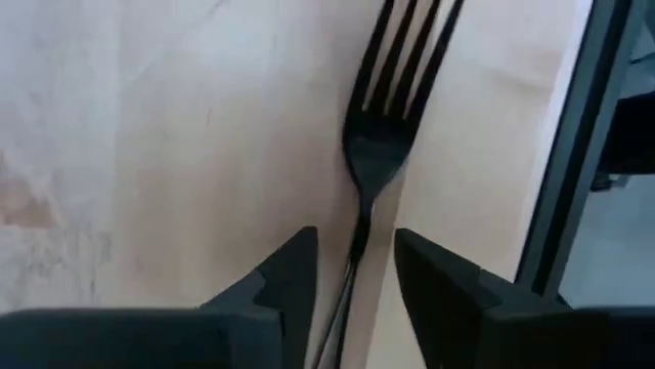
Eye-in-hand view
Q: What planar move lines the claw up with the fork, no forward motion, in m? Use a full sentence.
A: The in-plane displacement between the gripper axis and the fork amounts to 0.003 metres right and 0.041 metres up.
